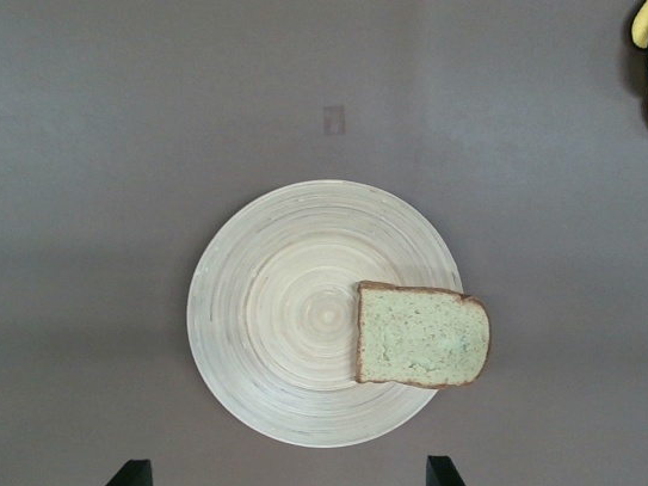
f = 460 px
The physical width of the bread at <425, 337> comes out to 14cm.
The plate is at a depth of 51cm.
